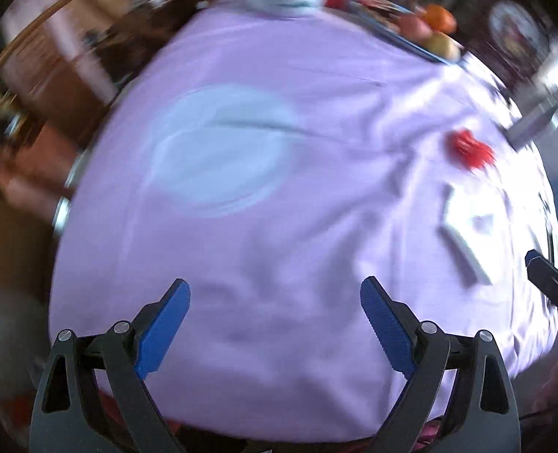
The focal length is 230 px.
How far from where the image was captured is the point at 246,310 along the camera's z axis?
0.533 ft

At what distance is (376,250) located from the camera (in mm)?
184

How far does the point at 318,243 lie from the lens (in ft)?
0.60

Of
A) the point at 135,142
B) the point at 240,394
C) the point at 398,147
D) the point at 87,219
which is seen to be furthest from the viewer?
the point at 398,147

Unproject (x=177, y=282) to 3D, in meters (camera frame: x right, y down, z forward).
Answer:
(-0.049, 0.028, 0.101)

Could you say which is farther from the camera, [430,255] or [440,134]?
[440,134]

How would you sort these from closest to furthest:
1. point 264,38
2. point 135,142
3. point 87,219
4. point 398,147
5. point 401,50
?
1. point 87,219
2. point 135,142
3. point 398,147
4. point 264,38
5. point 401,50

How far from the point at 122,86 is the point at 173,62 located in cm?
164.0

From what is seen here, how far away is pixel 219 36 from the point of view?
252mm

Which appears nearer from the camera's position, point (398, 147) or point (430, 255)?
point (430, 255)

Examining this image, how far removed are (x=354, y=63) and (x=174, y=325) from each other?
14.45 inches

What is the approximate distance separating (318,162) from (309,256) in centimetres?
8.7

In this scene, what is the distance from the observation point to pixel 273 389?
144 millimetres

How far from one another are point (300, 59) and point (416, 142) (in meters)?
0.19

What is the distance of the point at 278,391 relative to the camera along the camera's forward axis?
14.3 cm

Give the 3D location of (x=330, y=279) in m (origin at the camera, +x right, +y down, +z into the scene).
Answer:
(0.041, 0.043, 0.174)

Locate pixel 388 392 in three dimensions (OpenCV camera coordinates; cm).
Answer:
(9.9, 15.1, 14.6)

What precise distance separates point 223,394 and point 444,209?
27.9cm

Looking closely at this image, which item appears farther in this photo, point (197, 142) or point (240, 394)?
point (197, 142)

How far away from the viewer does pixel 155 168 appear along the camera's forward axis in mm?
186

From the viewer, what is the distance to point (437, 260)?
0.613ft

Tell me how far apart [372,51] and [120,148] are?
40.1cm

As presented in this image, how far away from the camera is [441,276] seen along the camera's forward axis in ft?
0.60
